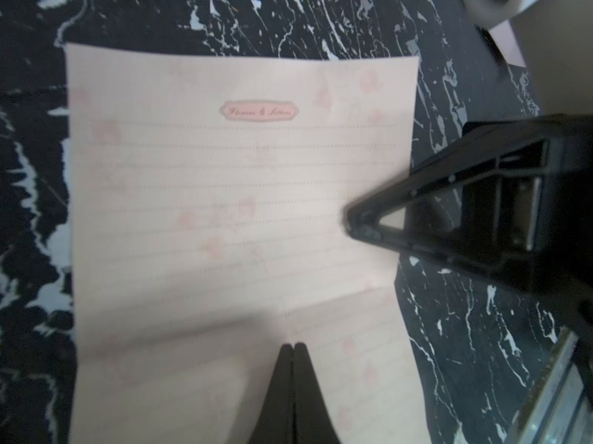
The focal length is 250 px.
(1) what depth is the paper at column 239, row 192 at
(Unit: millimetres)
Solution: 106 mm
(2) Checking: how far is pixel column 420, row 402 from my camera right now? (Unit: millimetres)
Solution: 141 mm
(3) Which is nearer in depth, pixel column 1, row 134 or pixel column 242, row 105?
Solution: pixel column 1, row 134
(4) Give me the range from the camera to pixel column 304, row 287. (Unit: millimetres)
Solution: 115 mm
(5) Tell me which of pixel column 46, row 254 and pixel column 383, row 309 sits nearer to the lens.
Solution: pixel column 46, row 254
